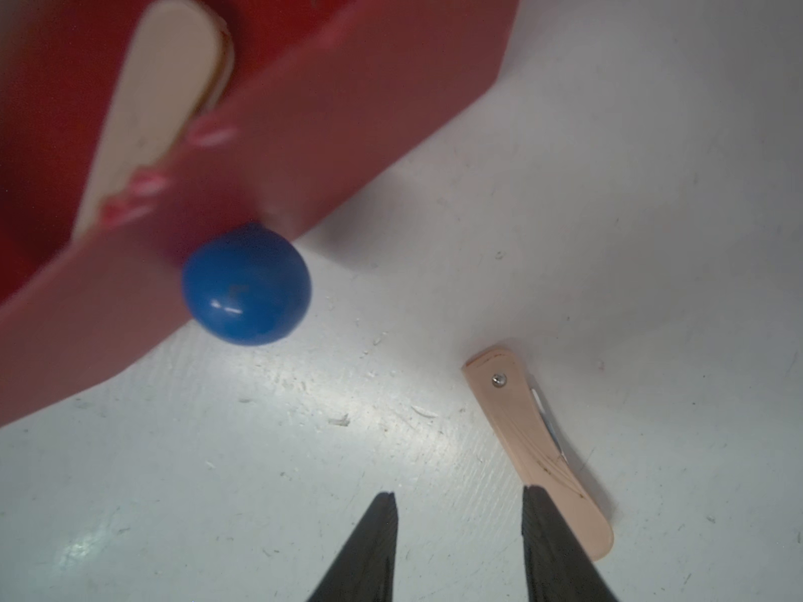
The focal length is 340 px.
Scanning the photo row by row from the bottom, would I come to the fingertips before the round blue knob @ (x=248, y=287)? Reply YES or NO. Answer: YES
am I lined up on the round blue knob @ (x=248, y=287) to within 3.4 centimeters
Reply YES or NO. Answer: NO
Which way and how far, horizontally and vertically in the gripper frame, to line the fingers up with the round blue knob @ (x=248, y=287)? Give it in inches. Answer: Left: 1.9 inches, up: 2.2 inches
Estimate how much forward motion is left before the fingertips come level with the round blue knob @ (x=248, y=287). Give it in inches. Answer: Around 0.6 inches
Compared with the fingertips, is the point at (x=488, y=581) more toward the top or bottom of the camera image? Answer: Bottom
